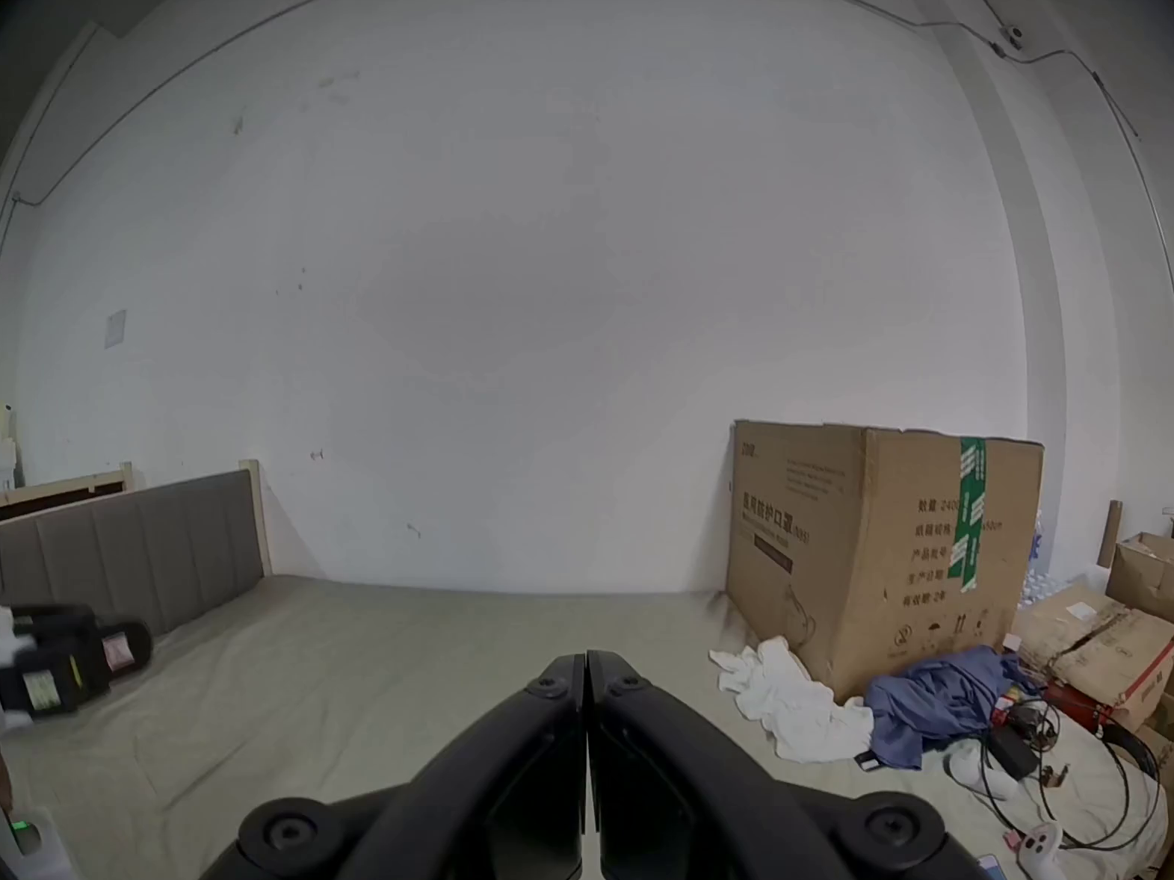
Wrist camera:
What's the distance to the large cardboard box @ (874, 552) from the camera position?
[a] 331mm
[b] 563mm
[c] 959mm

b

